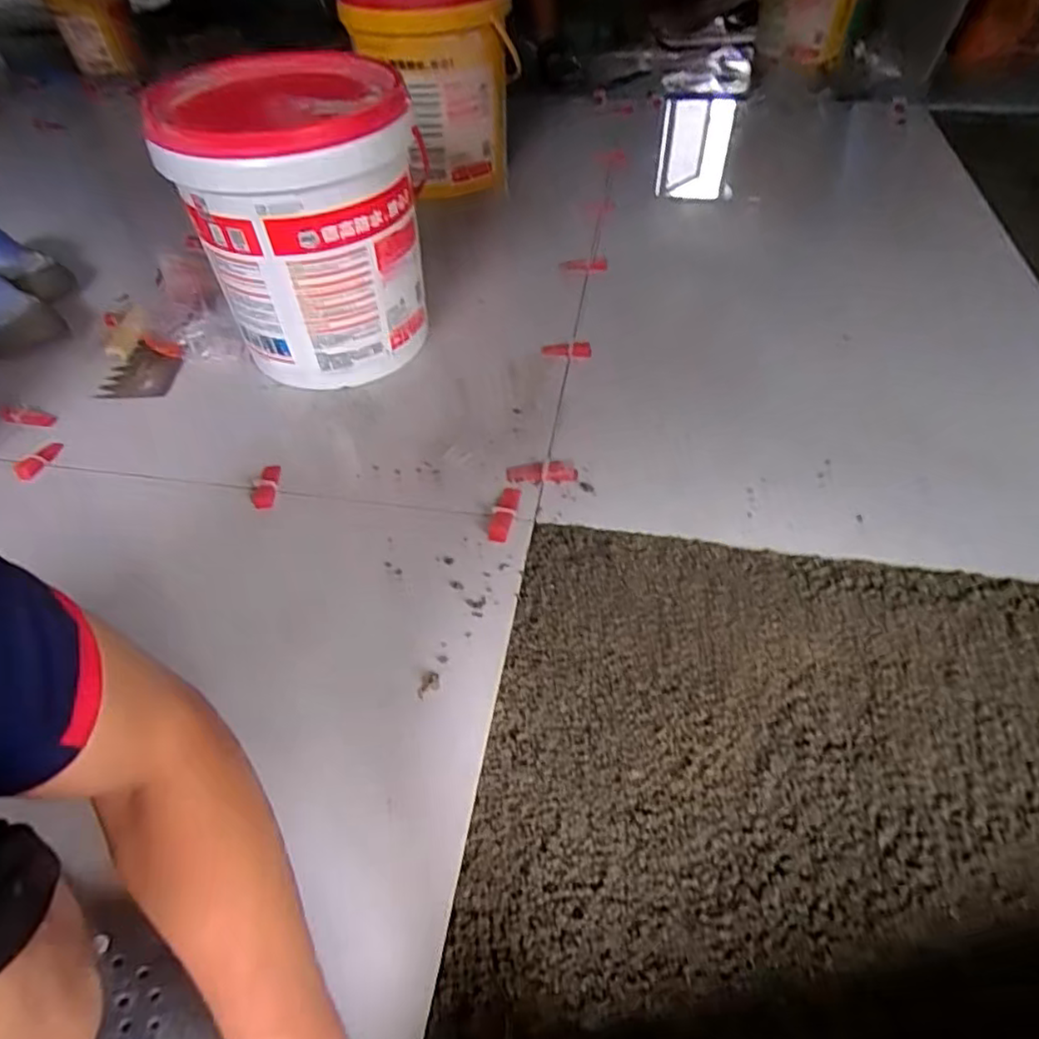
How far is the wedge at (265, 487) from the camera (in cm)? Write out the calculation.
Opposite edges: (270, 465), (259, 509)
Real size: about 5.8 cm
Size in the image = sqrt((270 - 259)^2 + (509 - 465)^2) = 45 px
Focal length: about 660 px
Depth = focal length * real size / size in the image = 660 * 5.8 / 45 = 85.1 cm
